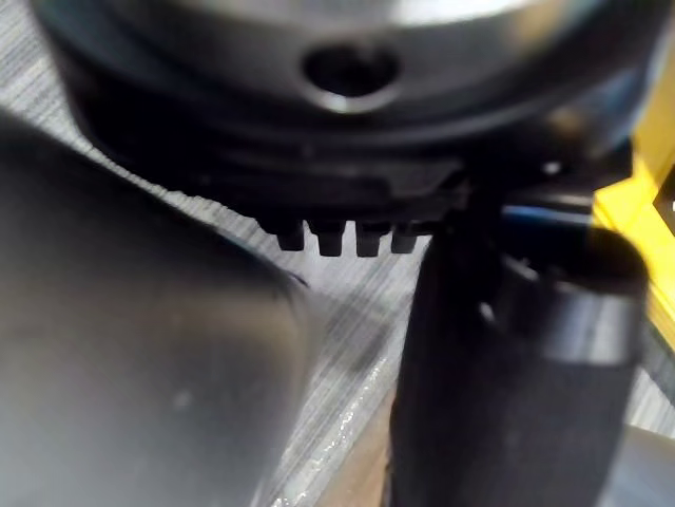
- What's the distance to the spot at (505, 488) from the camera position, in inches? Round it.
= 2
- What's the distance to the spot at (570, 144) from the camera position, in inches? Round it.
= 2
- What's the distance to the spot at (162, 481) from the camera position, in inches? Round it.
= 3
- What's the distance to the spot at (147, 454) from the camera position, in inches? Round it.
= 3
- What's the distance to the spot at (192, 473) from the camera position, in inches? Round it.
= 3
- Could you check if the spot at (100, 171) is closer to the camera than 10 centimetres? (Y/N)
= Y.
